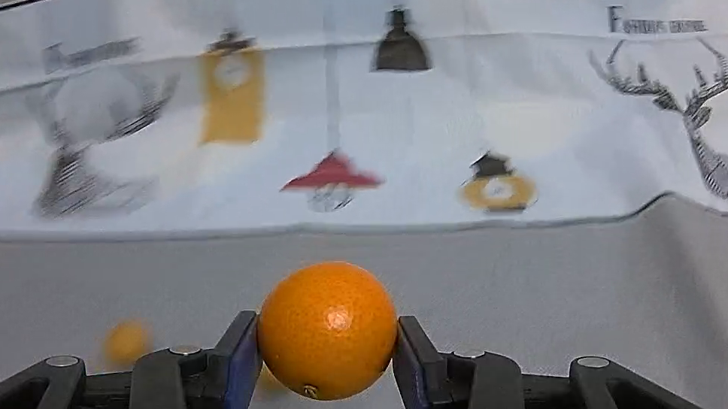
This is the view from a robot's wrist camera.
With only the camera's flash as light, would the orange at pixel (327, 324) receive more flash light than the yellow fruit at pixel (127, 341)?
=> yes
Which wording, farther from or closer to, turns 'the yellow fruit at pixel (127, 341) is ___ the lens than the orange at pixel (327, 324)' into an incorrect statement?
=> closer to
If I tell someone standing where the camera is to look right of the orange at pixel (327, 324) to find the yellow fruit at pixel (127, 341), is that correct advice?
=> no
